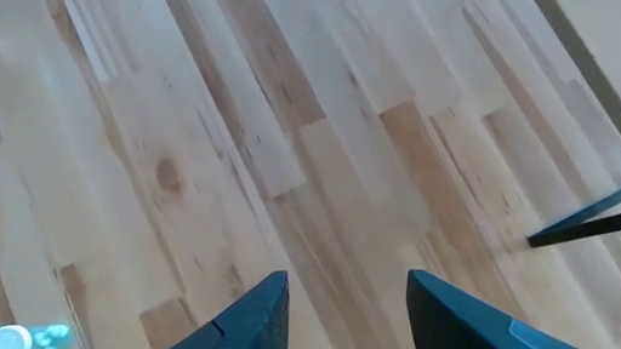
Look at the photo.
Question: Is the gripper's fingertip position past the white cap seen at (9,341) after moving 20 cm forward?
(A) No
(B) Yes
Answer: B

Question: Need to move the gripper toward the white cap seen at (9,341) — which way sideways should it go?
(A) right
(B) left
Answer: B

Question: down or up in the image to bring the gripper closer to the white cap seen at (9,341)?
(A) down
(B) up
Answer: A

